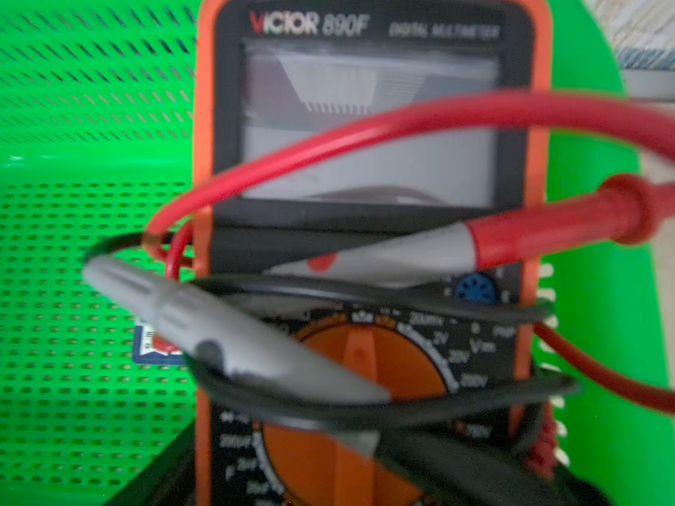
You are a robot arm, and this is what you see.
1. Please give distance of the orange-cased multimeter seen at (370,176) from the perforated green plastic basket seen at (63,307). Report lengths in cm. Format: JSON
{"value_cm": 22.3}
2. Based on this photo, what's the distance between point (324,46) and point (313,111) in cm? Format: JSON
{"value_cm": 1.3}
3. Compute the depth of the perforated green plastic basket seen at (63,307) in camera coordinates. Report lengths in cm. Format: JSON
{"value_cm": 18.8}
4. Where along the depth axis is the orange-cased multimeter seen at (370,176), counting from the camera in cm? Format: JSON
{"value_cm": 6.4}
